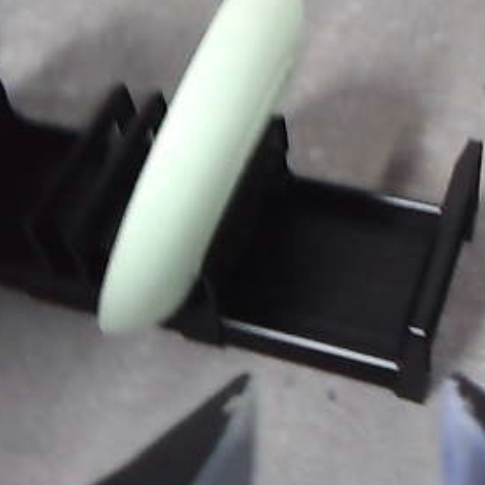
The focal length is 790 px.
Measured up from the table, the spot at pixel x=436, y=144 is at 0.0 in.
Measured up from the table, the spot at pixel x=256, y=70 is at 6.8 in.
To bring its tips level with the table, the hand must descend 10.4 in.
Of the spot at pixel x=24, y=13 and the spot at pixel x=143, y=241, the spot at pixel x=24, y=13 is lower.
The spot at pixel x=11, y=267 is 0.9 in above the table.
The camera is 15.4 in above the table.
